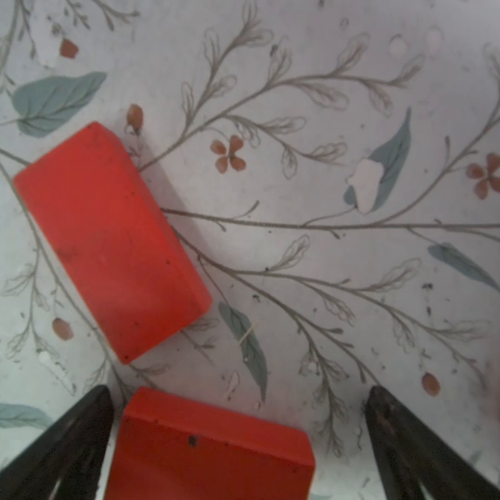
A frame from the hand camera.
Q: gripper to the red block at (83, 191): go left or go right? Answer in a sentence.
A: In the photo, the red block at (83, 191) is found to the left of the gripper.
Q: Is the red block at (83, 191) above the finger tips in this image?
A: Yes.
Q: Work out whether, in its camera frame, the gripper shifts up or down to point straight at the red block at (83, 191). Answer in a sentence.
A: In this camera frame, the fingers aim at the red block at (83, 191) once they move up.
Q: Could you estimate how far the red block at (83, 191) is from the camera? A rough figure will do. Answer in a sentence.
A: In this image, the depth of the red block at (83, 191) is roughly 80 millimeters.
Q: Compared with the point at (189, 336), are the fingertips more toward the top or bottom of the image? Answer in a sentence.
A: The fingertips are nearer the bottom of the image than the point at (189, 336).
